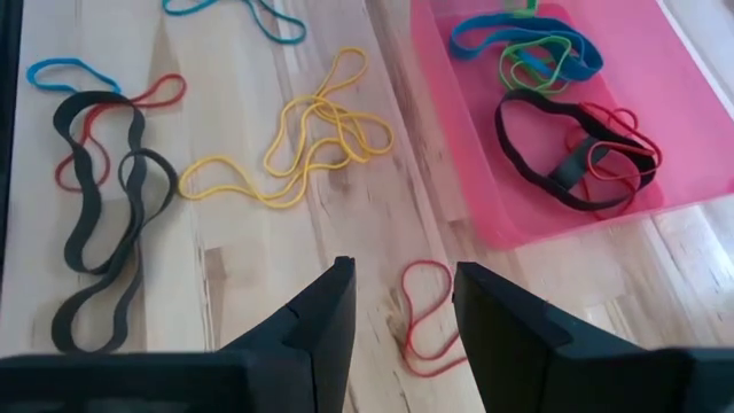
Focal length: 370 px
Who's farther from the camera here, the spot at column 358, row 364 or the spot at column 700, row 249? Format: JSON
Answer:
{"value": "spot at column 700, row 249"}
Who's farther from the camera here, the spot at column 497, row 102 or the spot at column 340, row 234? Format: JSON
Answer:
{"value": "spot at column 497, row 102"}
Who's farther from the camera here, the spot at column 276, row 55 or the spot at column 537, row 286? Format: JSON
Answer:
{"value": "spot at column 276, row 55"}
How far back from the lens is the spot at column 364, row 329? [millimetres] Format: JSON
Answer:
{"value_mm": 260}
